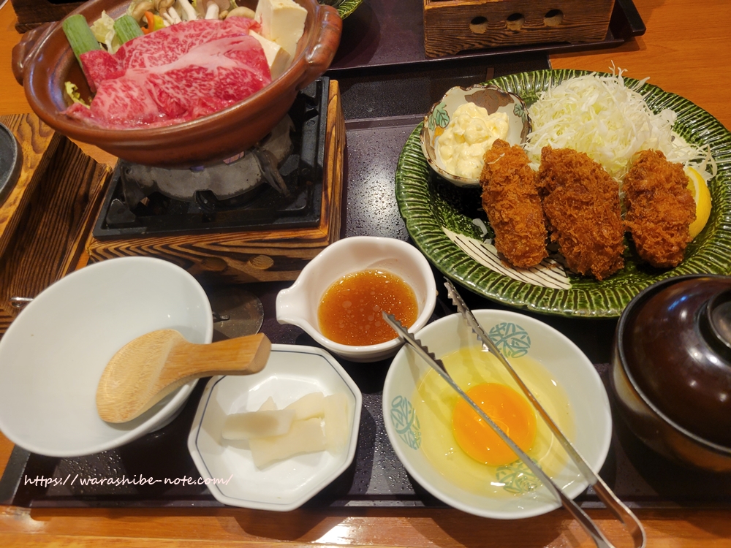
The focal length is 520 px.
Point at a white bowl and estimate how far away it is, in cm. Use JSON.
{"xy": [558, 371], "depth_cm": 28.8}
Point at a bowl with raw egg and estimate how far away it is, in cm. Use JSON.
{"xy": [468, 439], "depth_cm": 28.0}
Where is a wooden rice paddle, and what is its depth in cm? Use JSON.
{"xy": [169, 369], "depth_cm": 28.1}
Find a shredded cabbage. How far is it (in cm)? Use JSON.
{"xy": [605, 125], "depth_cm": 36.6}
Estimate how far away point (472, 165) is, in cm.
37.4
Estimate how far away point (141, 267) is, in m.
0.33
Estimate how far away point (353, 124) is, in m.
0.47
